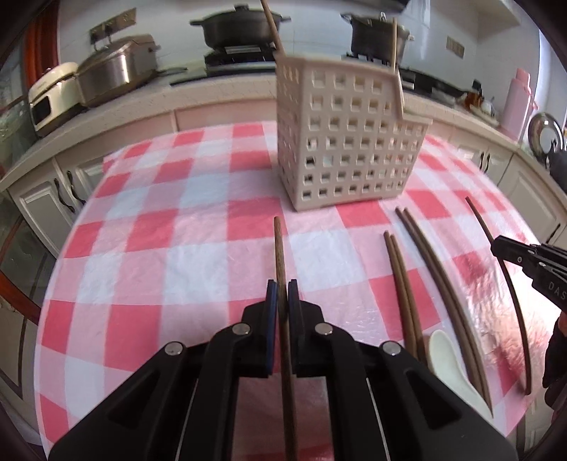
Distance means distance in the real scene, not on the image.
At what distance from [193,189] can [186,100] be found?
0.214 metres

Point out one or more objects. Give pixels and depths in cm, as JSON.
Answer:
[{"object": "slotted basket", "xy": [346, 141], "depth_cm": 17.1}, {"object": "checked worktop", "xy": [148, 248], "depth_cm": 18.6}]

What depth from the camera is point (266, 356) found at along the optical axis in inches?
2.48

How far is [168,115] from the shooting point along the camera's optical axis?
0.343 m

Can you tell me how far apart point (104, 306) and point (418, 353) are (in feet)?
0.869

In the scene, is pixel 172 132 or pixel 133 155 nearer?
pixel 133 155

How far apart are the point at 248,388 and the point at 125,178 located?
335mm

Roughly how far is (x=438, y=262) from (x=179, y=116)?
0.479m

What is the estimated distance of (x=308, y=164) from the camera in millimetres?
181

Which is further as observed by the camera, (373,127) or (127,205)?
(127,205)

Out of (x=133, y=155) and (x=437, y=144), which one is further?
(x=437, y=144)

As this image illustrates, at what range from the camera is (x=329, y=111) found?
14.5cm

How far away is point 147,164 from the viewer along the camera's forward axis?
0.298m

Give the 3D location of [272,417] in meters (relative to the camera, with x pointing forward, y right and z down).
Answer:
(0.102, -0.007, 0.115)

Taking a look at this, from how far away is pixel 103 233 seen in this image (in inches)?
7.75

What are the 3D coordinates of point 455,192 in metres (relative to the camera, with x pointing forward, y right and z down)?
(0.272, 0.283, -0.067)

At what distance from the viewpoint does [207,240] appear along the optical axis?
19.6 cm

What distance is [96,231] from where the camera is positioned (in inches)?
7.85
